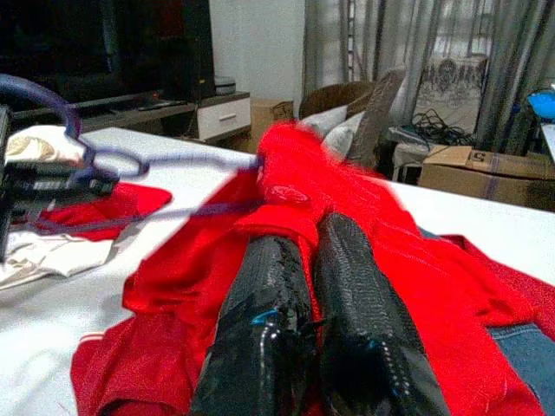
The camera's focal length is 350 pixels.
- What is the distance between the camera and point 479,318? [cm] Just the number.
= 31.1
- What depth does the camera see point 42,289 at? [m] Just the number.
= 0.448
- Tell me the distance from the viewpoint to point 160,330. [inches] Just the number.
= 12.7
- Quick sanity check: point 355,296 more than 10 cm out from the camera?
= No
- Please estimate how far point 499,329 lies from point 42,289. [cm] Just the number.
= 51.9
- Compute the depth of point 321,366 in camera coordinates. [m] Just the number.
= 0.063
